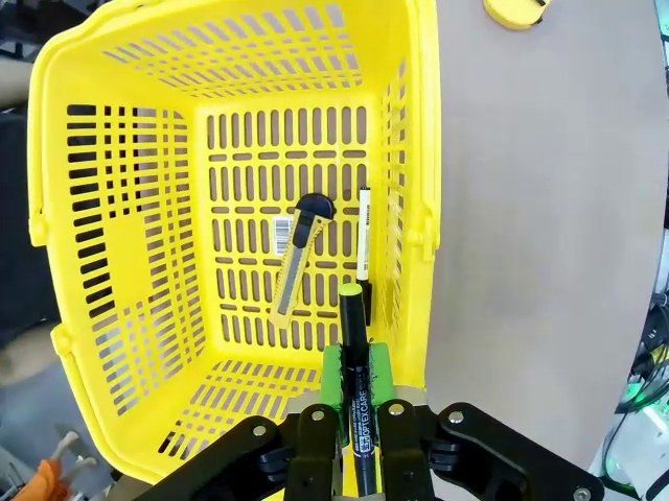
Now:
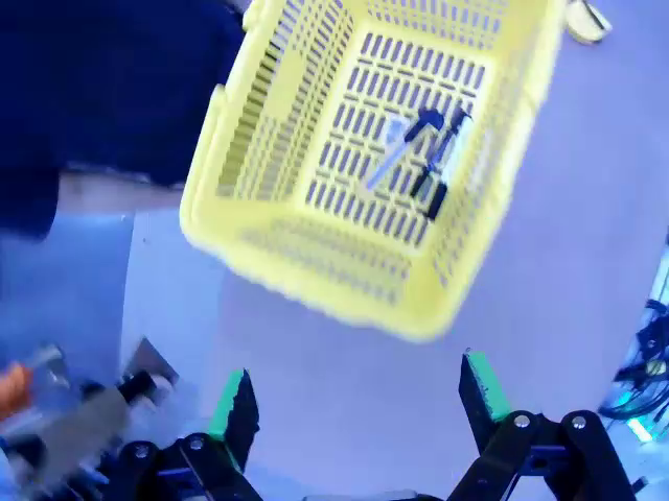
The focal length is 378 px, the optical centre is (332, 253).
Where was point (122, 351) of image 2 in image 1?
hidden
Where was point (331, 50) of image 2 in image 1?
[168, 171]
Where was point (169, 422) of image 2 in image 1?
hidden
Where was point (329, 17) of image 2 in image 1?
[144, 138]
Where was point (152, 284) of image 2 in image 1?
hidden
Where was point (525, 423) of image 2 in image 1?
on the gripper
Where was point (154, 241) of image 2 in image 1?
hidden
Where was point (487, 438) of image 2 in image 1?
on the gripper
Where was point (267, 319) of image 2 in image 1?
hidden
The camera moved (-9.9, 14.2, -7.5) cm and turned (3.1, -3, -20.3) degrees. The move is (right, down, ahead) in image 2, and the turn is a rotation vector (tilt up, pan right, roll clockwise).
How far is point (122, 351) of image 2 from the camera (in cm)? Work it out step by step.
Match in image 1: hidden, so can't triangulate
Estimated depth ≈ 183.4 cm
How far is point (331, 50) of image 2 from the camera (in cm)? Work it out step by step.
Match in image 1: (168, 171)
Lens distortion: too large to triangulate
Estimated depth ≈ 41.6 cm
